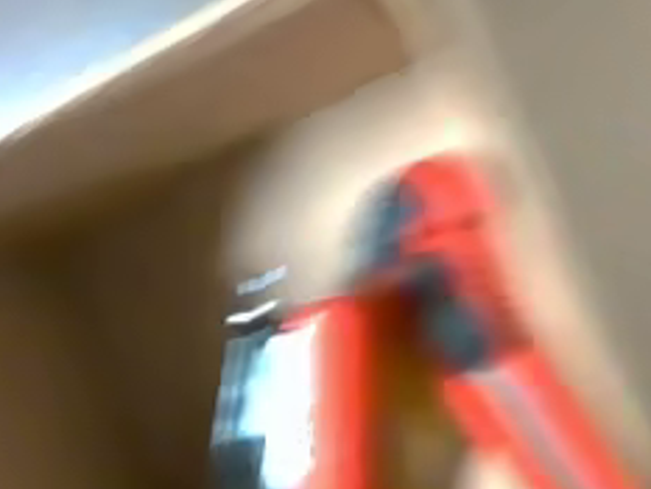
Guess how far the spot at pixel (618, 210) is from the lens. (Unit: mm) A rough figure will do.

176

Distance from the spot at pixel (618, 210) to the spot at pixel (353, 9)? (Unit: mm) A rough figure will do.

65

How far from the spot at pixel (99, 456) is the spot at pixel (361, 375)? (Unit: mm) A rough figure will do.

87

